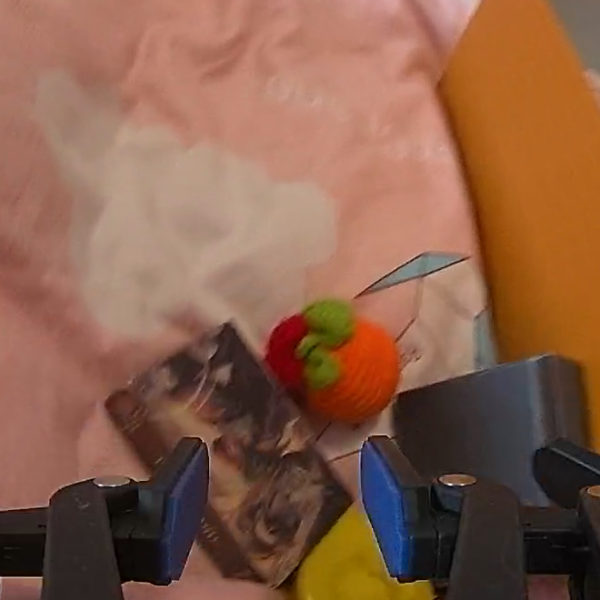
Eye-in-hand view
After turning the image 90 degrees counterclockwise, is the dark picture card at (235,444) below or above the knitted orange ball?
below
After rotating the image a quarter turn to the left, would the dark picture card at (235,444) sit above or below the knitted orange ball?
below
